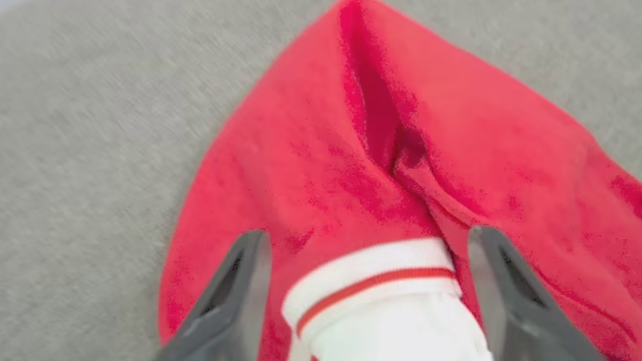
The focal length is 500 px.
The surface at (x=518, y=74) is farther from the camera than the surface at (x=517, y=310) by 187 mm.
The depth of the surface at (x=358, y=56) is 181 mm.
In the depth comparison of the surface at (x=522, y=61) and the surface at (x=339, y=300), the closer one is the surface at (x=339, y=300).
